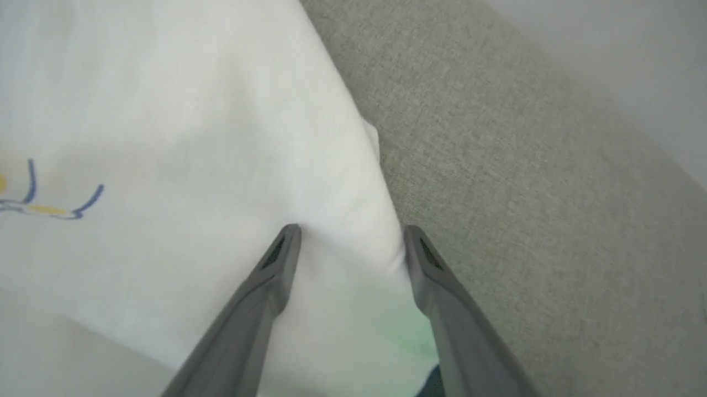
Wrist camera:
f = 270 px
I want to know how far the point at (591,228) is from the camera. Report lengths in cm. 15.4 cm
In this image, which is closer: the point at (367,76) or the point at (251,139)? the point at (251,139)
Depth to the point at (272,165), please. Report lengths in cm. 10.6 cm
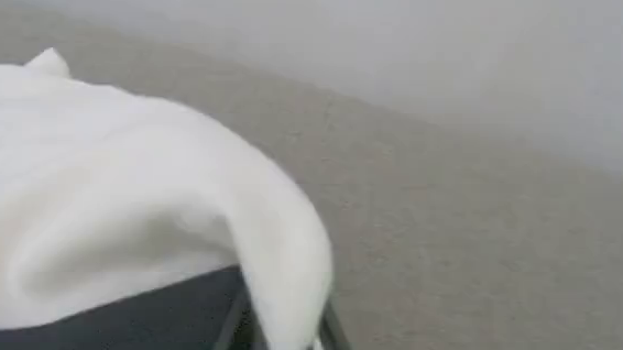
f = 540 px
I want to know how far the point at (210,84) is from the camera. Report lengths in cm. 35.9 cm
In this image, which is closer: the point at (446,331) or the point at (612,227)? the point at (446,331)
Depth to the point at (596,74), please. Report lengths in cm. 44.7 cm
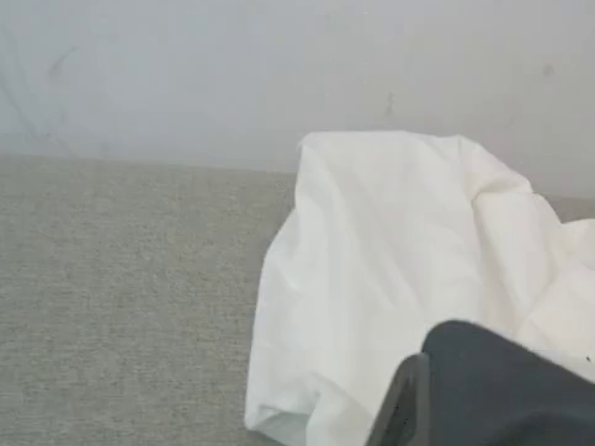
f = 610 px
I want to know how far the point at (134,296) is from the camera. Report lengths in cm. 26.8 cm
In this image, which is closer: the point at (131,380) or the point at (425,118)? the point at (131,380)
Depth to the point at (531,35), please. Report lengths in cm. 46.0 cm
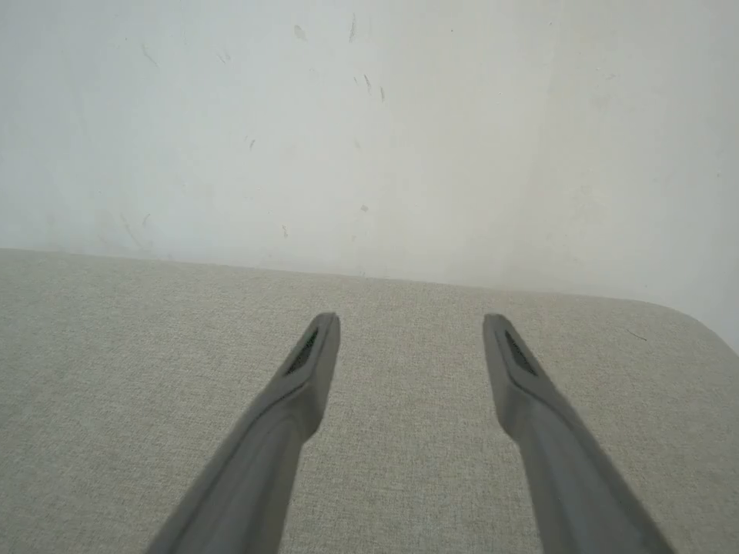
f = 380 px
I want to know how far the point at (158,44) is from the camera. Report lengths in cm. 48.6 cm
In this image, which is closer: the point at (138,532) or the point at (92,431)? the point at (138,532)
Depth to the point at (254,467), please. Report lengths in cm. 6.9 cm
